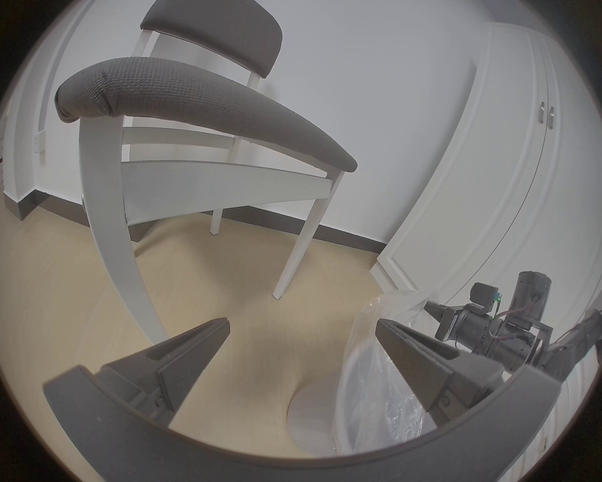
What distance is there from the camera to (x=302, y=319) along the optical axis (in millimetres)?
468

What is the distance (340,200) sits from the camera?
805 mm

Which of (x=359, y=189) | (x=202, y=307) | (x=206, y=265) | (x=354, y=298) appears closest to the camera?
(x=202, y=307)

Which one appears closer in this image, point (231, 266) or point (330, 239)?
point (231, 266)

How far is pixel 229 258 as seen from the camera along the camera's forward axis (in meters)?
0.55

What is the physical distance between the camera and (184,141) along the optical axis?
1.050 feet

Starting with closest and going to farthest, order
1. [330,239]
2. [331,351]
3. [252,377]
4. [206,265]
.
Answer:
1. [252,377]
2. [331,351]
3. [206,265]
4. [330,239]

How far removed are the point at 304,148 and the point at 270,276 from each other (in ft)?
1.61

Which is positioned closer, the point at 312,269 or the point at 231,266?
the point at 231,266

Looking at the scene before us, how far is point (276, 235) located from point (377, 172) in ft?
1.99

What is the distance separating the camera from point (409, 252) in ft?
2.12

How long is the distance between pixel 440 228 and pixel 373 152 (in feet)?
1.50

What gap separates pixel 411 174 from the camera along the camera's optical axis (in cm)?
77.5

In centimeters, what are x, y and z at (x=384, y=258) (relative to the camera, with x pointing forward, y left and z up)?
(77.2, -43.1, -8.9)

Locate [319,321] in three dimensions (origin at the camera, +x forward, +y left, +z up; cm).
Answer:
(48.6, -6.1, -25.7)

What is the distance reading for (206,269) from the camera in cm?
47.3

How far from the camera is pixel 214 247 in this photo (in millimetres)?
563

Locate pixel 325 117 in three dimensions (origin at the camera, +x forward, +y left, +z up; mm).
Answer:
(559, -104, 507)

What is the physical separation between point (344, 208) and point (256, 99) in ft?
2.65

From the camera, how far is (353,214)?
0.87 metres

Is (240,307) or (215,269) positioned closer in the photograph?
(240,307)

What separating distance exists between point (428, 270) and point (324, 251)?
1.632 feet

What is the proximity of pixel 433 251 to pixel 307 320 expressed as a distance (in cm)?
55.7
